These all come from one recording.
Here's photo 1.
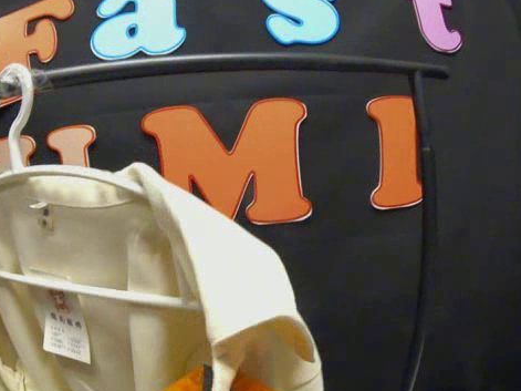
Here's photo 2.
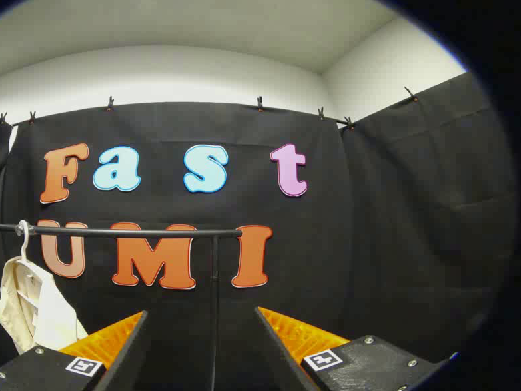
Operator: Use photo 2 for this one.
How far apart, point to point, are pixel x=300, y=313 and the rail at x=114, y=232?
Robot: approximately 101.6 cm
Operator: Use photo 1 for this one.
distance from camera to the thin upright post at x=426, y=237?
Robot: approximately 41.0 cm
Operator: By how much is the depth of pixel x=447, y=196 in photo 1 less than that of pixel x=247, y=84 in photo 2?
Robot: 106.4 cm
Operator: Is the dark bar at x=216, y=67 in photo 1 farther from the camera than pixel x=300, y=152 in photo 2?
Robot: no
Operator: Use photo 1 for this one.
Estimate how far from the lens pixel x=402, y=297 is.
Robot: approximately 93.2 cm
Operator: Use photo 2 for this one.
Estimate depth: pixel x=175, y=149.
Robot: approximately 93.8 cm
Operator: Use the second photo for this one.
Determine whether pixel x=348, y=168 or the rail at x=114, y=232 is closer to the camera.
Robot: the rail at x=114, y=232
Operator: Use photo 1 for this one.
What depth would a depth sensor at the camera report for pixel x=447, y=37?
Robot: approximately 85.8 cm
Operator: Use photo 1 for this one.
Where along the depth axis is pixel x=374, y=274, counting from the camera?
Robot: approximately 91.0 cm
